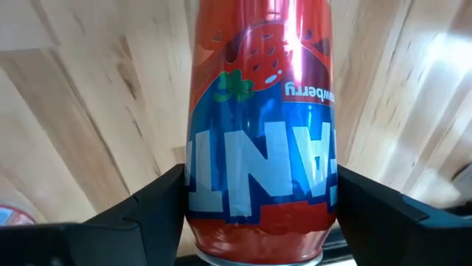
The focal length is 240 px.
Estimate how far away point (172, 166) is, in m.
0.248
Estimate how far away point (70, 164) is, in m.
0.224
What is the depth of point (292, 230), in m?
0.073
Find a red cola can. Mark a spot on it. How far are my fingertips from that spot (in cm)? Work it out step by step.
Where the fingertips would meet: pixel (263, 174), depth ≈ 10.9 cm
Red cola can: pixel (261, 176), depth ≈ 7.3 cm
Forward = object depth − fingertip depth = 7.3 − 10.9 = -3.6 cm
Right of the fingertips ≈ -0.4 cm
Down from the fingertips ≈ -0.6 cm
Straight-line distance = √(forward² + right² + down²) = √((-3.6)² + (-0.4)² + (-0.6)²) = 3.7 cm
